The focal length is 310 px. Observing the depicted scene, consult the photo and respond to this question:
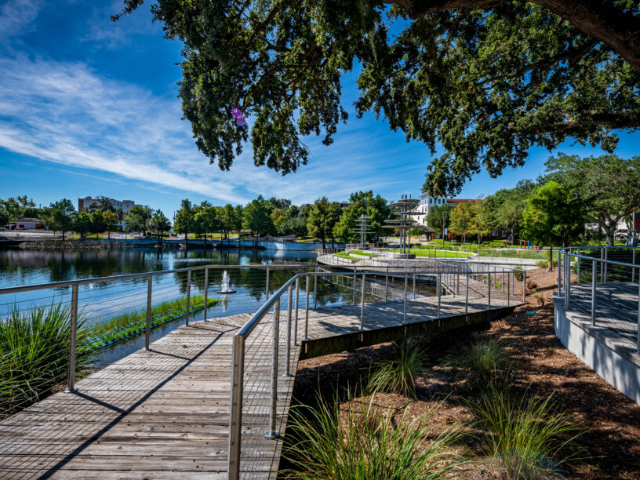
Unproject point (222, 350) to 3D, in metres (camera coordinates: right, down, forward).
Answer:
(-1.55, 1.76, 5.01)

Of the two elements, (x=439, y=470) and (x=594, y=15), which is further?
(x=594, y=15)

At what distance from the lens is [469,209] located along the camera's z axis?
58.5 m

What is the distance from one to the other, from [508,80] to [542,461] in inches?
399

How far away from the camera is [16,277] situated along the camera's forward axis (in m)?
24.9

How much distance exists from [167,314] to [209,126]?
9.07 metres

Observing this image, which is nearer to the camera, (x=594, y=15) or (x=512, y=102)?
(x=594, y=15)

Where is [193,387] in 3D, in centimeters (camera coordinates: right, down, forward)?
(-149, 173, 371)

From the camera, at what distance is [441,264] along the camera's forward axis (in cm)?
2186

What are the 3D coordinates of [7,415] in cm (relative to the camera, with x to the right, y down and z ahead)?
(-333, 187, 340)

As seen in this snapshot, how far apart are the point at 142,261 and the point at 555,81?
47144 mm

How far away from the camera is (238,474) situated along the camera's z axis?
151 centimetres

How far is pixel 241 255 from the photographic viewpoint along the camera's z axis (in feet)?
206

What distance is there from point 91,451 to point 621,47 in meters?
8.34

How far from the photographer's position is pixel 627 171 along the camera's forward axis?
2278 cm

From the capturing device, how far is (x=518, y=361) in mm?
5483

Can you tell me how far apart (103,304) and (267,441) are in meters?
17.6

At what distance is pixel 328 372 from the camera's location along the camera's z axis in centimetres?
660

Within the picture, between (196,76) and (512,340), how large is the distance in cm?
904

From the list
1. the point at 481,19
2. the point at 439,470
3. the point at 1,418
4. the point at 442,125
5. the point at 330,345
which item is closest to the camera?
the point at 439,470

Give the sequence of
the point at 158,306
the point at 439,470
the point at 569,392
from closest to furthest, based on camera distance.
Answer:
the point at 439,470
the point at 569,392
the point at 158,306

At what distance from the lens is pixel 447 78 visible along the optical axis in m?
8.94
